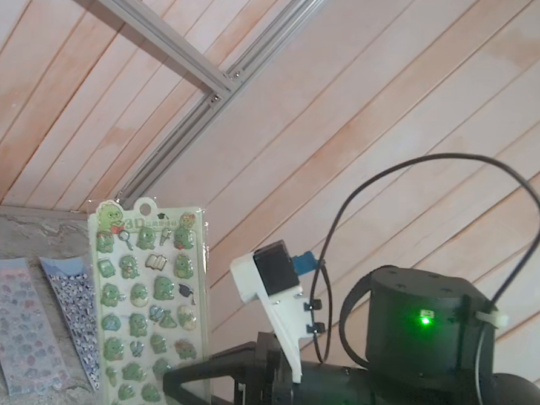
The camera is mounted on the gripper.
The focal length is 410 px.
The depth gap between pixel (198,371) and the farther pixel (92,396) is twenty centimetres.
The distance between the lens and pixel (103,155) is seventy-two centimetres.
Given pixel (18,34) and the green sticker sheet at (148,321), the farther one from the lens is pixel (18,34).
Between pixel (274,215) and pixel (123,359), the object deeper in the scene is pixel (274,215).
In this image, the depth of pixel (462,37) is roughly seventy-two centimetres.
